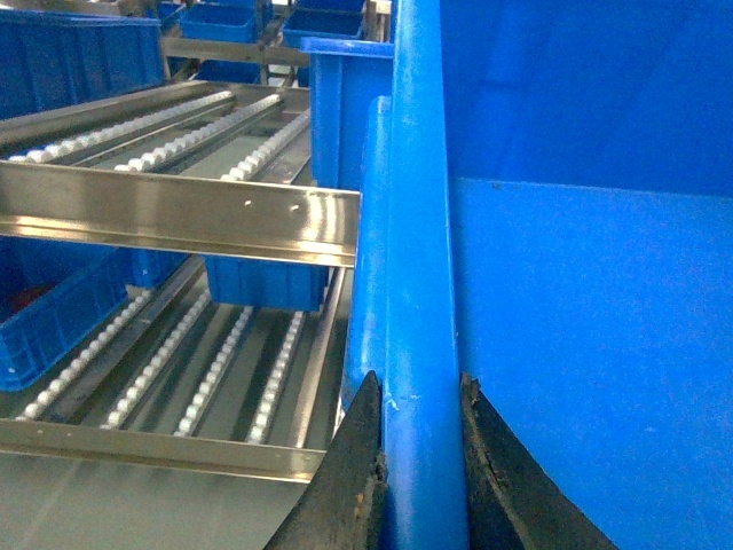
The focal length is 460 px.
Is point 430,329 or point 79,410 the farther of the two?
point 79,410

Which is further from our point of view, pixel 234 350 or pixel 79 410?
pixel 234 350

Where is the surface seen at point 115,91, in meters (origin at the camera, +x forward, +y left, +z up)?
(1.093, 0.627, 0.465)

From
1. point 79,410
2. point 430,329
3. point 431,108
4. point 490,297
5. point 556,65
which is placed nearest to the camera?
point 430,329

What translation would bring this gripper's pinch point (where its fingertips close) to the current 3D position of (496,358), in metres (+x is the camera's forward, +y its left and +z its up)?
(0.163, -0.058, -0.018)

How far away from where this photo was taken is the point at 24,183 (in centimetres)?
60.4

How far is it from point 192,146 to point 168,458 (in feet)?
2.033

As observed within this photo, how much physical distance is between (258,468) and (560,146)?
86.5 cm

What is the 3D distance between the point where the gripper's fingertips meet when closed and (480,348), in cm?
17.2

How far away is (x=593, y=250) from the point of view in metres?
0.300

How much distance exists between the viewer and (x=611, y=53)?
234mm

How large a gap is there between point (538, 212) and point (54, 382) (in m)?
1.106

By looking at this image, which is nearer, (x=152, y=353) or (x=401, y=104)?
(x=401, y=104)

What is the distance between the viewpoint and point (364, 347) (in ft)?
0.321

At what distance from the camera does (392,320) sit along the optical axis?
9.6 cm

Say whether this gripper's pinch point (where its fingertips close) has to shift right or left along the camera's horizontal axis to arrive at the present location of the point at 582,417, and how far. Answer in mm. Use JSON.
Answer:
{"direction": "right", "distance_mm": 101}

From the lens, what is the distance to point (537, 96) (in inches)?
10.07

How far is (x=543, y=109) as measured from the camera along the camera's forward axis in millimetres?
265

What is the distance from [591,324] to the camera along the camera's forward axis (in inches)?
10.95

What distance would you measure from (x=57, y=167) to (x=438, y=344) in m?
0.676

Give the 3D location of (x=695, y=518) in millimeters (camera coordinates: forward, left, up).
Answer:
(223, -153, -112)

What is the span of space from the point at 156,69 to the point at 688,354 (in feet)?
4.547

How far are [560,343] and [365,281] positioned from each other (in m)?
0.195

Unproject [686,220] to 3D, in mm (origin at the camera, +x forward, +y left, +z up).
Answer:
(315, -210, 45)

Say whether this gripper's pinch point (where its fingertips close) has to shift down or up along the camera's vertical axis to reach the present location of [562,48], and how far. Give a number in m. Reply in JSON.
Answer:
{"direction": "up", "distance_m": 0.142}

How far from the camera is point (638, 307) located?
285 mm

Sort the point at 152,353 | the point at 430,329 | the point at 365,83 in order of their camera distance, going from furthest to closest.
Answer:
the point at 152,353 → the point at 365,83 → the point at 430,329
